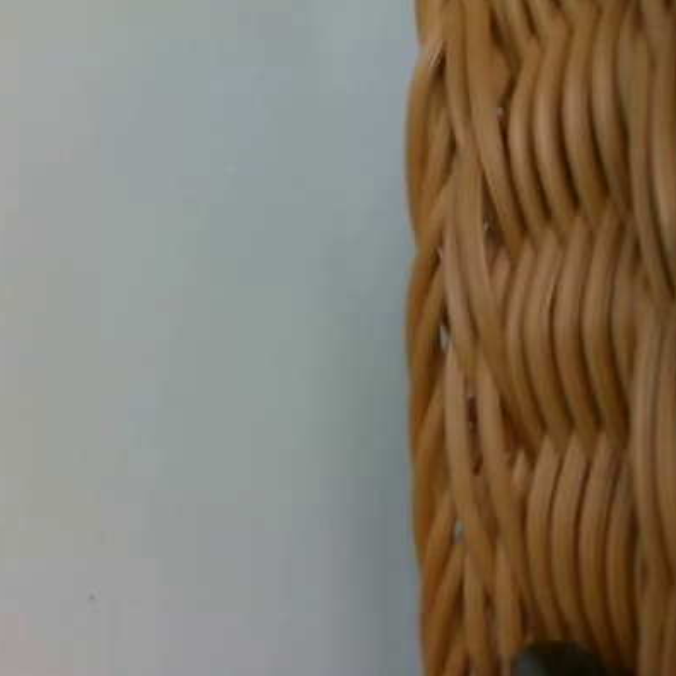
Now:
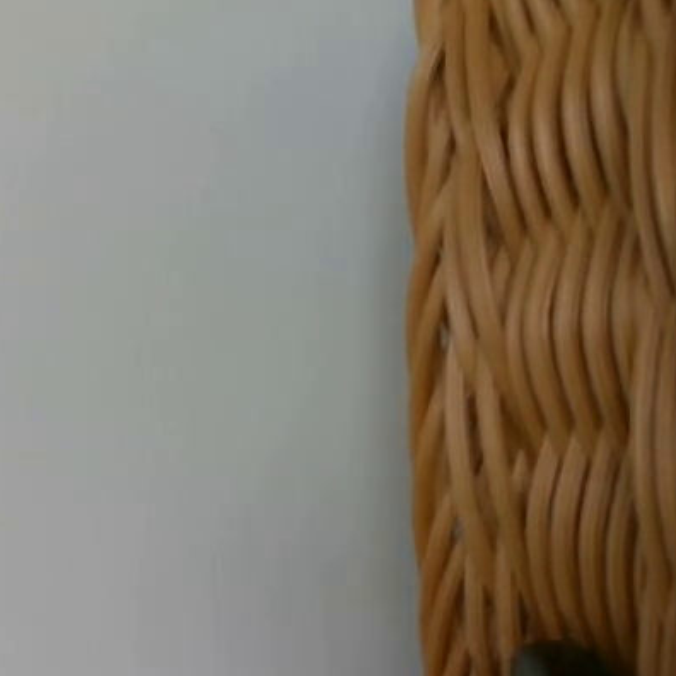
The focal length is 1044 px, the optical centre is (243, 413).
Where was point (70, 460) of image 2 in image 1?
out of view
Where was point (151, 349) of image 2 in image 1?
[25, 313]
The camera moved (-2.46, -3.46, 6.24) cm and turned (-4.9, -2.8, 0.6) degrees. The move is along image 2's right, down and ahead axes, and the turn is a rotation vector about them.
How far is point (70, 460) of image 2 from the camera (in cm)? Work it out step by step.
In image 1: out of view, so can't triangulate
Depth by eye ≈ 18.8 cm
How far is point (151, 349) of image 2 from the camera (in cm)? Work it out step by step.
In image 1: (25, 313)
Lens distortion: small
With the camera's turn undone = (25, 313) rotated by (4.9, 2.8, -0.6) degrees = (74, 225)
Disparity in y = 225 - 349 = -124 px
Pixels from centre = 225 - 413 = -188 px
Depth = (focal length · move down - pixels from centre · move ahead) / disparity = (1044 · (-3.46) - (-188) · 6.24) / (-124) = (-3612.24 - (-1173.12)) / (-124) = -2439.12 / (-124) = 19.7 cm
